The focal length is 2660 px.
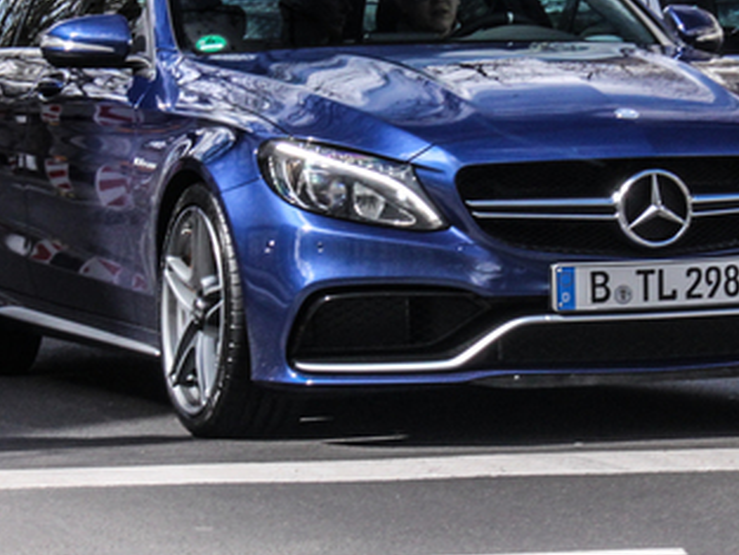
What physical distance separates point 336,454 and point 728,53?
18.6ft

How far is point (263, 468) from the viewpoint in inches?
275

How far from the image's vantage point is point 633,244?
7007 mm

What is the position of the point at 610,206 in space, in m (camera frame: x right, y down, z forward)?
(0.63, -0.19, 6.99)

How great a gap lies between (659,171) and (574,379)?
597 mm

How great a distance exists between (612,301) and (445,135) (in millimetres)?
621

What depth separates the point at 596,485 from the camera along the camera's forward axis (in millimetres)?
6590

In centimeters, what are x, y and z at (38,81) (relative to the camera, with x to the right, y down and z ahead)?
(-111, -66, 895)

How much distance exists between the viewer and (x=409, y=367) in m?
7.05

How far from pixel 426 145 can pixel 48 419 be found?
198 centimetres

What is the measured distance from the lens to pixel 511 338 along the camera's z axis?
698 centimetres

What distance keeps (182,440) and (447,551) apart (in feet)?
6.47

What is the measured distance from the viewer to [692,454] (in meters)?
7.09

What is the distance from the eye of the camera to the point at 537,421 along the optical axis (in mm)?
7837

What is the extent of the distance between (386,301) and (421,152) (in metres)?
0.41

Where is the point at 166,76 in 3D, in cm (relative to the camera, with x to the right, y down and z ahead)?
(-61, -60, 795)

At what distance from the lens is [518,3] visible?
27.6 ft

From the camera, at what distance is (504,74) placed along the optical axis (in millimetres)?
7519
